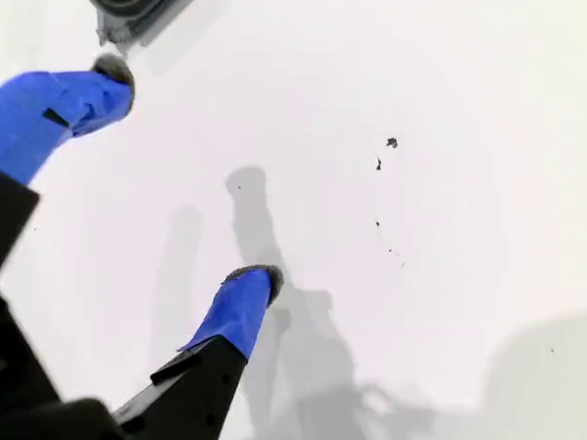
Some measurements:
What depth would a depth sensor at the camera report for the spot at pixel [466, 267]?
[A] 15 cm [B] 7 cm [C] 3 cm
A
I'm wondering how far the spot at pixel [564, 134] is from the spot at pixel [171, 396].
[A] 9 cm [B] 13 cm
B
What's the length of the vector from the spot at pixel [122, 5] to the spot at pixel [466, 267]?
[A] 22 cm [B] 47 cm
A
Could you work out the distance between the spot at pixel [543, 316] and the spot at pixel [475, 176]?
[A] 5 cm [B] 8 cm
A
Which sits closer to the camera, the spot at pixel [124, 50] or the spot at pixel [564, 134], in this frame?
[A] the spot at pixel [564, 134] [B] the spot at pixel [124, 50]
A
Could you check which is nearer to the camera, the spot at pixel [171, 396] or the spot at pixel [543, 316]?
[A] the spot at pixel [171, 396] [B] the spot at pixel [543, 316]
A
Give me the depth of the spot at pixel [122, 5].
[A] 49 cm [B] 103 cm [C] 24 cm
C
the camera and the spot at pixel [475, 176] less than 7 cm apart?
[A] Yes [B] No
B
